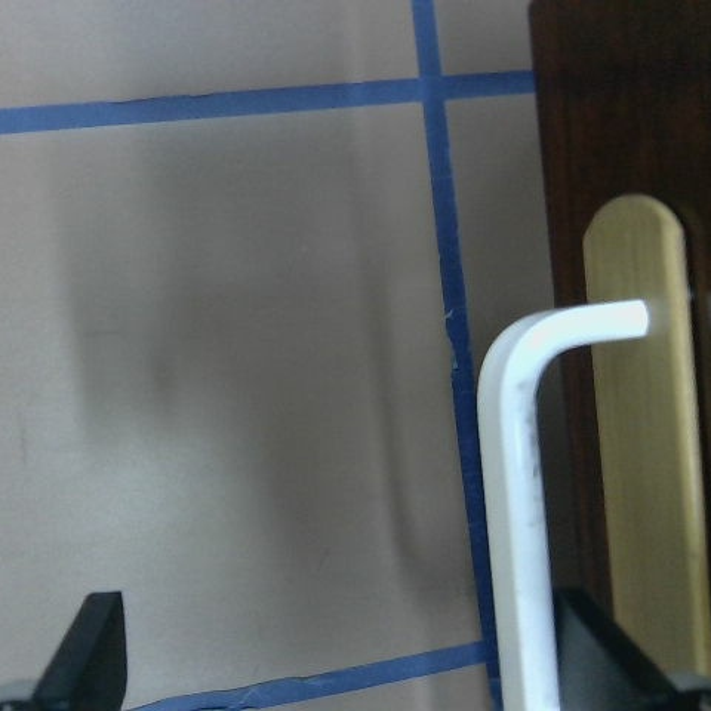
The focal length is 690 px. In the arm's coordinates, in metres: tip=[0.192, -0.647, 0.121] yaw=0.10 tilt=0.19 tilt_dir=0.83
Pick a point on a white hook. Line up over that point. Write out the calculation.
White hook: pixel (516, 445)
Spot straight below the gripper: (265, 502)
Offset right in the image ≈ 0.046 m
Offset up in the image ≈ 0.036 m
Image right, in the arm's axes = (cos(yaw), sin(yaw)) = (cos(0.10), sin(0.10)) = (0.995, 0.100)
Image up, in the arm's axes = (-sin(yaw), cos(yaw)) = (-0.100, 0.995)
Move = offset right · image right + offset up · image up = 0.046 · (0.995, 0.100) + 0.036 · (-0.100, 0.995) = (0.042, 0.040) m
Target = tip + move = (0.192, -0.647) + (0.042, 0.040) = (0.234, -0.607) m
Distance to move = √(0.042² + 0.040²) = 0.058 m
Lined up already (within 0.02 m)? 0.058 ≥ 0.02, so no
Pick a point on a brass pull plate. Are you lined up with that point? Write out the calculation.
Brass pull plate: pixel (643, 445)
Spot straight below the gripper: (265, 502)
Offset right in the image ≈ 0.082 m
Offset up in the image ≈ 0.034 m
Image right, in the arm's axes = (cos(yaw), sin(yaw)) = (cos(0.10), sin(0.10)) = (0.995, 0.100)
Image up, in the arm's axes = (-sin(yaw), cos(yaw)) = (-0.100, 0.995)
Move = offset right · image right + offset up · image up = 0.082 · (0.995, 0.100) + 0.034 · (-0.100, 0.995) = (0.078, 0.042) m
Target = tip + move = (0.192, -0.647) + (0.078, 0.042) = (0.270, -0.605) m
Distance to move = √(0.078² + 0.042²) = 0.089 m
Lined up (within 0.02 m)? 0.089 ≥ 0.02, so no
